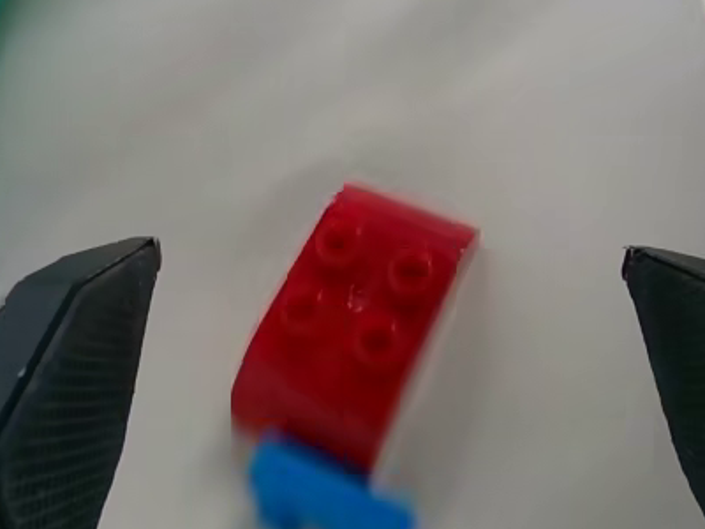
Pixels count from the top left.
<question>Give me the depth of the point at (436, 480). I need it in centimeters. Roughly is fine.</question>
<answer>~14 cm</answer>
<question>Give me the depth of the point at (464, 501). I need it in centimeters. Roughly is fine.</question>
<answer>~13 cm</answer>
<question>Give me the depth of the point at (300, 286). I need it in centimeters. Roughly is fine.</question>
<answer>~15 cm</answer>
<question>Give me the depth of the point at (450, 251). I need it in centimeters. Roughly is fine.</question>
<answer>~15 cm</answer>
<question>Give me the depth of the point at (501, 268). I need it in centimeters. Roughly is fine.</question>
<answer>~15 cm</answer>
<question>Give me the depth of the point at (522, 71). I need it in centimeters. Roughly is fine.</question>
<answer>~18 cm</answer>
